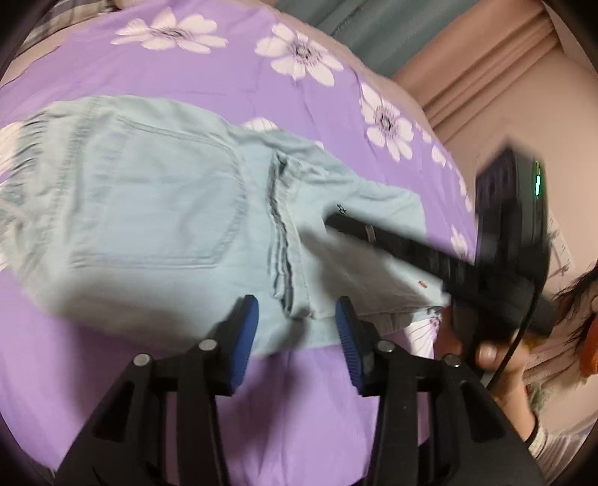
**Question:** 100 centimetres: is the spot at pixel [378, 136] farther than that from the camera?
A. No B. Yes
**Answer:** A. No

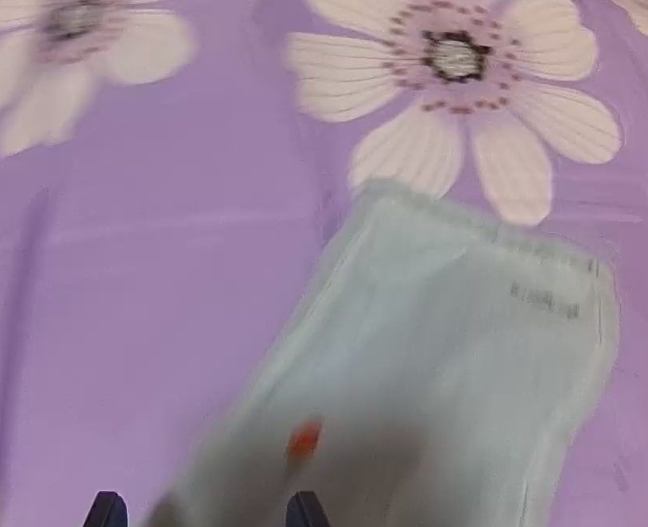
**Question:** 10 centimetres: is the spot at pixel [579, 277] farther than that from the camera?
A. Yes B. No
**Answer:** A. Yes

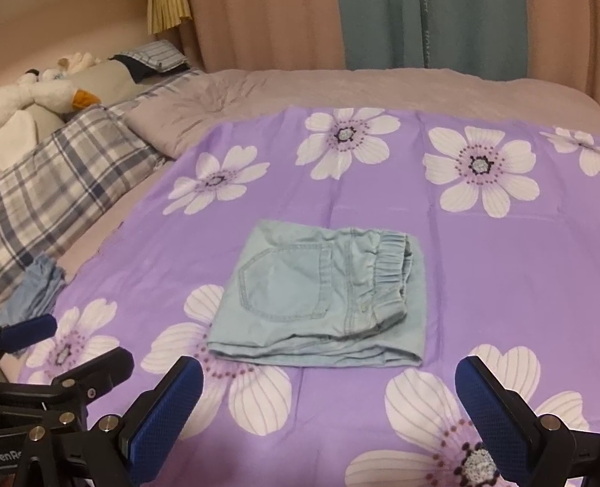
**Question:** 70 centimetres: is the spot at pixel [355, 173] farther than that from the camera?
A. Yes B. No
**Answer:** B. No

